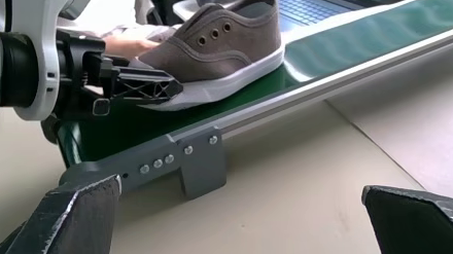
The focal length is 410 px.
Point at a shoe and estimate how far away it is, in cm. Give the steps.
Position in the image: (225, 47)
Edge pixels: (199, 8), (221, 99)
Size in the image = √((221 − 199)² + (99 − 8)²) = 94 px
Physical size ≈ 7.5 cm
Depth = focal length × physical size ÷ size in the image = 410 × 7.5 ÷ 94 = 32.7 cm
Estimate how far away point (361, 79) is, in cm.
40.2
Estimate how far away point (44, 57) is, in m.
0.25
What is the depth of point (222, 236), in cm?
31.8
